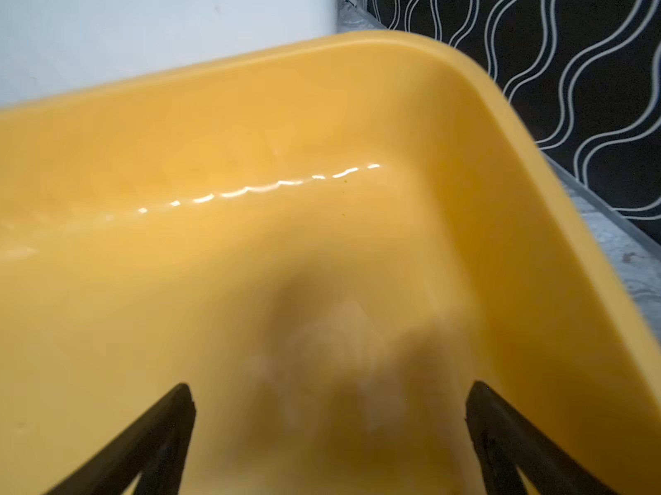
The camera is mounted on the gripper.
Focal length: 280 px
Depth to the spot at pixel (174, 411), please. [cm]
About 8.2 centimetres.
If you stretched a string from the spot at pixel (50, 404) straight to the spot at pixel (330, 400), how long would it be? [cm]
About 14.8 centimetres.
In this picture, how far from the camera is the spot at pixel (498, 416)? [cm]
About 8.2 centimetres.
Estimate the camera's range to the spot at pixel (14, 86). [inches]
About 7.0 inches.
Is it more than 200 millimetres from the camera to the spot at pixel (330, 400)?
No.
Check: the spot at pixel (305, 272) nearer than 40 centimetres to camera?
Yes.
